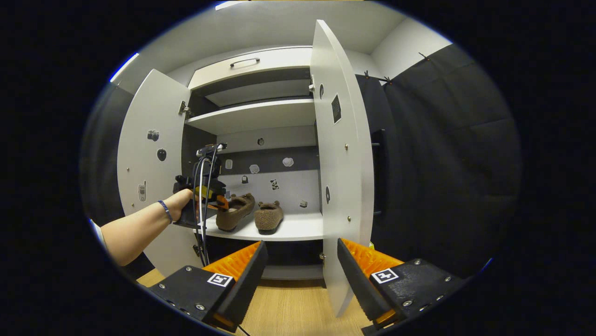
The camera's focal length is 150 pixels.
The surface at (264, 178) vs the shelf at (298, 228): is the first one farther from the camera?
Yep
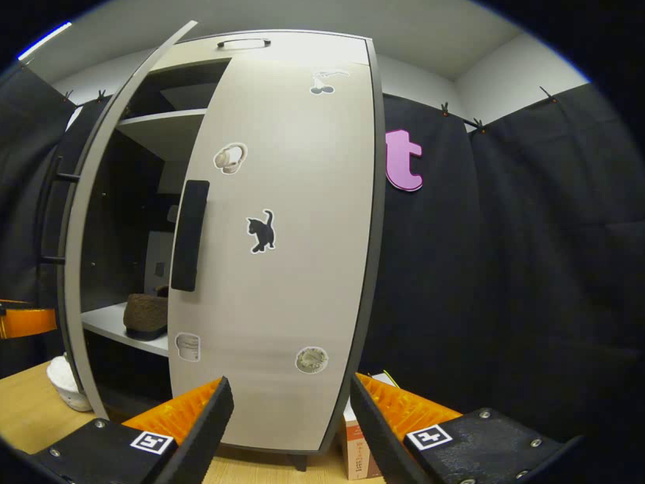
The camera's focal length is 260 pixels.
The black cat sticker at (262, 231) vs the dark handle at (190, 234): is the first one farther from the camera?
Yep
